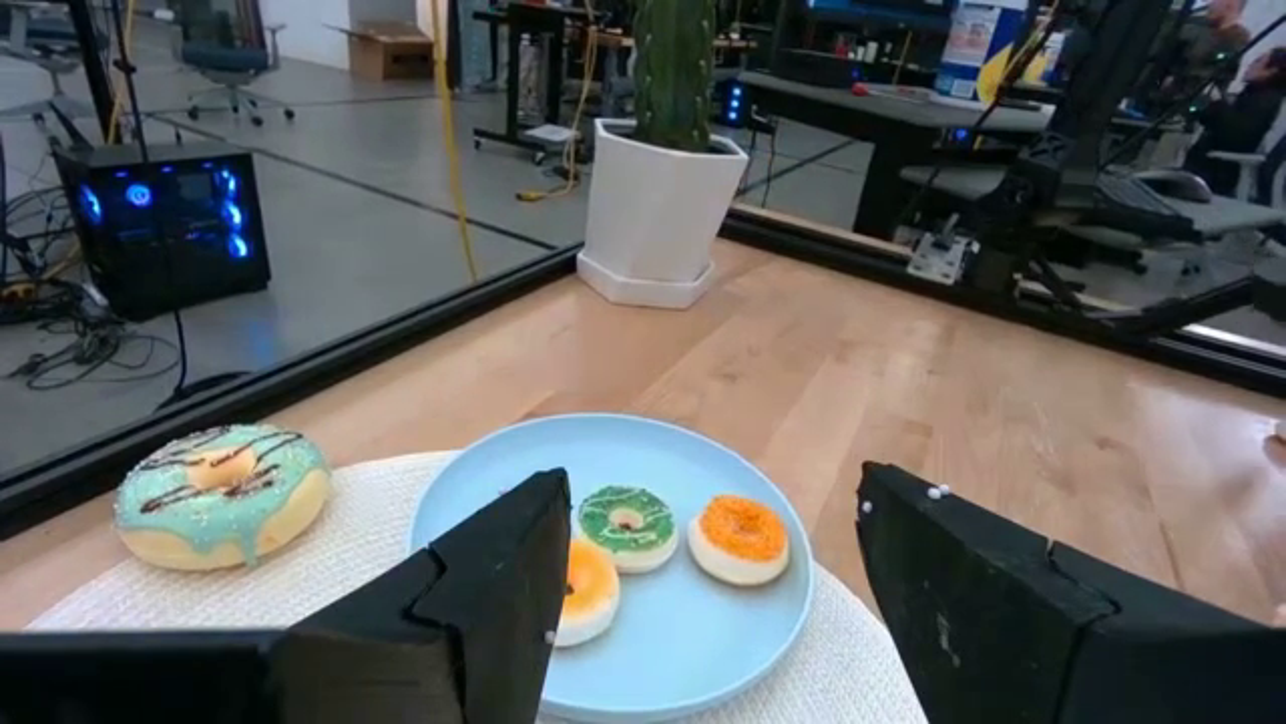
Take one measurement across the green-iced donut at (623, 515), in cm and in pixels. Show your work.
True size ~ 4.8 cm
Edge pixels: (597, 493), (664, 560)
Size in the image = sqrt((664 - 597)**2 + (560 - 493)**2) = 95 px
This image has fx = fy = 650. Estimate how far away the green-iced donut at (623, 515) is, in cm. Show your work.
Depth = focal length * true size / size in the image = 650 * 4.8 / 95 = 32.8 cm
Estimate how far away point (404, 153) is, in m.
4.13
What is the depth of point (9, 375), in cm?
170.8
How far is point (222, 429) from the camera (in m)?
0.32
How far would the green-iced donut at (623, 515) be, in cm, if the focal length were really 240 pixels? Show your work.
Depth = focal length * true size / size in the image = 240 * 4.8 / 95 = 12.1 cm
